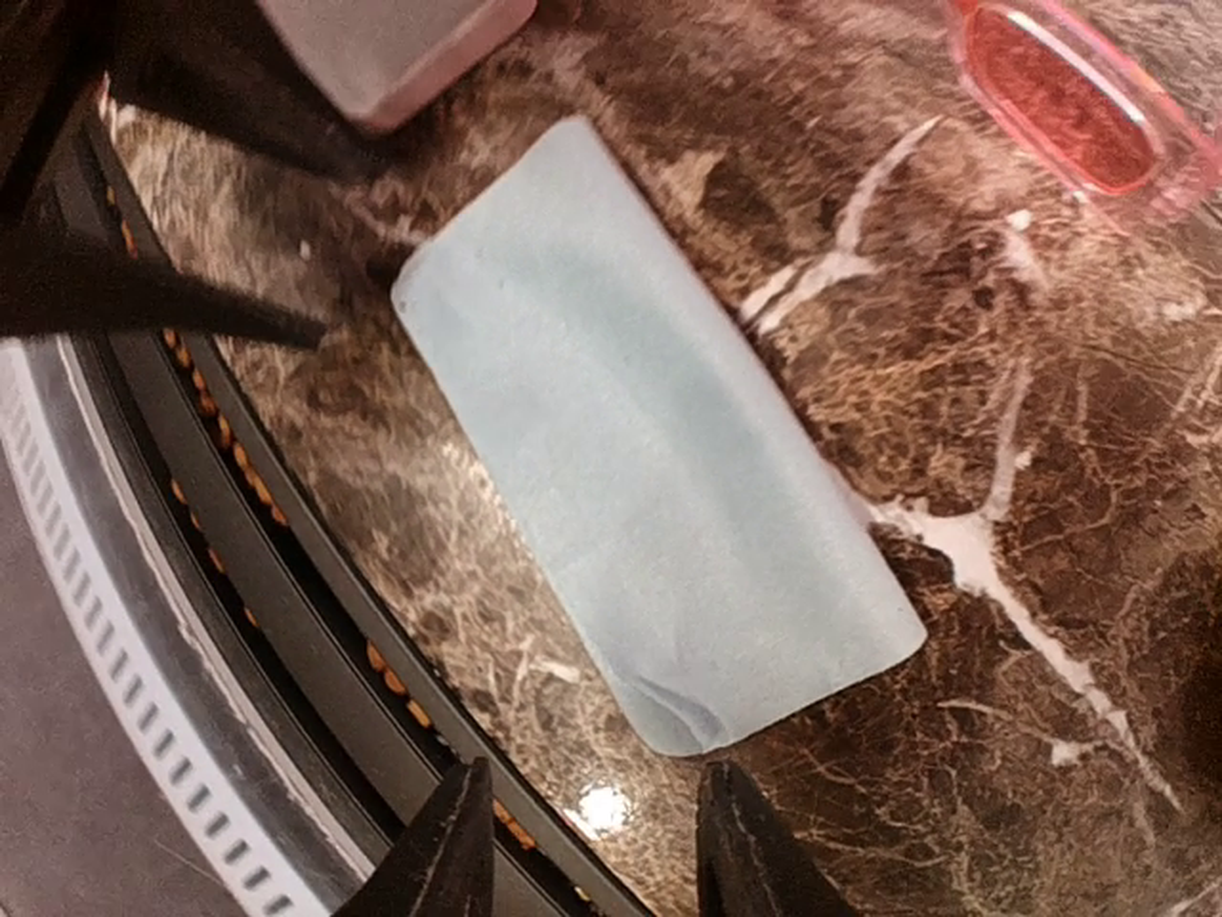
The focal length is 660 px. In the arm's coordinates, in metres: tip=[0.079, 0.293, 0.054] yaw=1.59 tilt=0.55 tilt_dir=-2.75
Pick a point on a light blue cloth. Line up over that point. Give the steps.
Light blue cloth: at (728, 593)
Where the gripper would land: (641, 707)
Offset right in the picture ≈ 0.018 m
Offset up in the picture ≈ 0.026 m
Picture right, in the arm's axes = (cos(yaw), sin(yaw)) = (cos(1.59), sin(1.59)) = (-0.019, 1.000)
Picture up, in the arm's axes = (-sin(yaw), cos(yaw)) = (-1.000, -0.019)
Move = offset right × picture right + offset up × picture up = 0.018 × (-0.019, 1.000) + 0.026 × (-1.000, -0.019) = (-0.026, 0.018) m
Goal = tip + move = (0.079, 0.293) + (-0.026, 0.018) = (0.053, 0.311) m
Distance to move = √((-0.026)² + 0.018²) = 0.032 m
Lined up already (within 0.02 m)? 0.032 ≥ 0.02, so no
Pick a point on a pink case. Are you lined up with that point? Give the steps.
Pink case: at (379, 58)
Where the gripper would land: (641, 707)
Offset right in the picture ≈ -0.076 m
Offset up in the picture ≈ 0.177 m
Picture right, in the arm's axes = (cos(yaw), sin(yaw)) = (cos(1.59), sin(1.59)) = (-0.019, 1.000)
Picture up, in the arm's axes = (-sin(yaw), cos(yaw)) = (-1.000, -0.019)
Move = offset right × picture right + offset up × picture up = -0.076 × (-0.019, 1.000) + 0.177 × (-1.000, -0.019) = (-0.176, -0.079) m
Goal = tip + move = (0.079, 0.293) + (-0.176, -0.079) = (-0.097, 0.214) m
Distance to move = √((-0.176)² + (-0.079)²) = 0.193 m
Lined up (within 0.02 m)? 0.193 ≥ 0.02, so no
